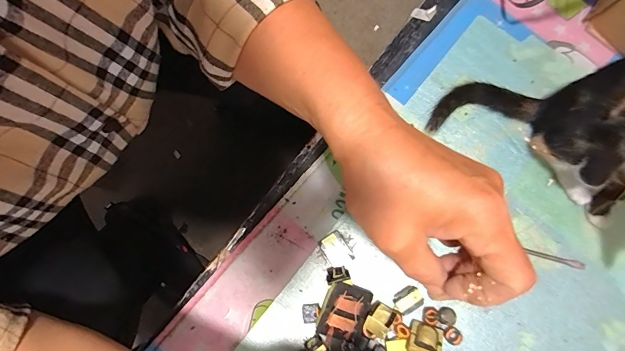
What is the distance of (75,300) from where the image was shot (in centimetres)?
33.4

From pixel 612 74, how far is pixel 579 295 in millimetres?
257

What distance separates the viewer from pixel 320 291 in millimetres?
431

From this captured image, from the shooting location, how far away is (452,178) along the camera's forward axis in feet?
0.590

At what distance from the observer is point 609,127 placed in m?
0.337

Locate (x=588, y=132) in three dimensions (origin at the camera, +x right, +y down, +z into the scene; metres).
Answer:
(0.282, -0.044, 0.360)

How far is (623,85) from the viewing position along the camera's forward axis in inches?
12.98

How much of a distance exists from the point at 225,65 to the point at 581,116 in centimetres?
36.2

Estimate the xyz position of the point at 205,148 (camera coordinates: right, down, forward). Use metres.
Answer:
(-0.222, -0.056, 0.779)

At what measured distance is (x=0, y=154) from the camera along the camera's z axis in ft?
0.753

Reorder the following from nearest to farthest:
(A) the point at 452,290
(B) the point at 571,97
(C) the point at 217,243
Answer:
(A) the point at 452,290 < (B) the point at 571,97 < (C) the point at 217,243

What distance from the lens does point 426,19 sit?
509 mm

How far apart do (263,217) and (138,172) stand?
16.46 inches

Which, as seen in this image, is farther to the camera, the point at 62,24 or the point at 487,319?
the point at 487,319

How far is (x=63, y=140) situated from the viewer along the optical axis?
10.43 inches

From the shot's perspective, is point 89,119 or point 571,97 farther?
point 571,97

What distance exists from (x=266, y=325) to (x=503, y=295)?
0.307 m

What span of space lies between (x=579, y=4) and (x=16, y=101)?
2.140ft

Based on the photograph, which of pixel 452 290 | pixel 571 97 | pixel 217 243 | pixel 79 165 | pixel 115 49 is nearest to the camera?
pixel 452 290

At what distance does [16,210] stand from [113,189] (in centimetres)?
53.3

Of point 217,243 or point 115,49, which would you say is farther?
point 217,243

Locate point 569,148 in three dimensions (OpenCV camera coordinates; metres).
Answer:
(0.281, -0.030, 0.386)

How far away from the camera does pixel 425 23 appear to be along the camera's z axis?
1.667ft
